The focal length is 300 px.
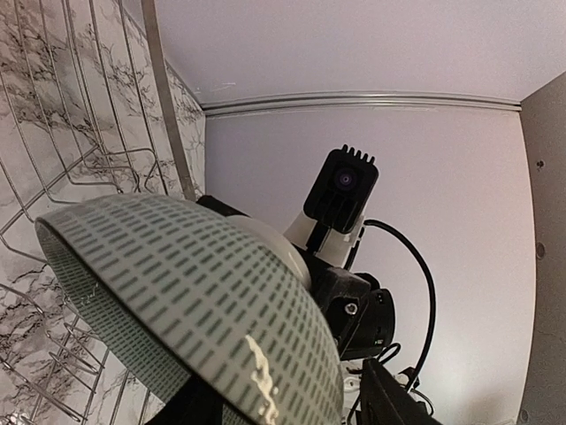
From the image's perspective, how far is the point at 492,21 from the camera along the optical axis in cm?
38.2

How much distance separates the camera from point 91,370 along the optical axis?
0.243 metres

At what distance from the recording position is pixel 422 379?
2.276ft

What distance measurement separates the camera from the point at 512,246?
69.8 cm

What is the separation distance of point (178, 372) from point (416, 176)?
2.443 ft

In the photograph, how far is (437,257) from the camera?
70.8cm

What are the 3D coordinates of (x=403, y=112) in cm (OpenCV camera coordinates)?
(31.2, -28.8, 73.6)

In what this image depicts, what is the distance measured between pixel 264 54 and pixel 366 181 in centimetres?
46.7

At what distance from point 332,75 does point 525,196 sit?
2.196 ft

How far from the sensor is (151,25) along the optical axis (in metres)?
0.214

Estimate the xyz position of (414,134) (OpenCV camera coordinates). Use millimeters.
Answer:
(337, -225, 731)

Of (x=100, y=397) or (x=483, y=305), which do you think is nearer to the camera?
(x=100, y=397)

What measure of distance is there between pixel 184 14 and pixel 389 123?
1.855 ft

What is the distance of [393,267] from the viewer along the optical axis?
0.712 metres

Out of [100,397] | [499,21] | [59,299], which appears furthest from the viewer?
[499,21]

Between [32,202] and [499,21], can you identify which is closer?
[32,202]

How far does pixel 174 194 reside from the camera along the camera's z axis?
521 mm
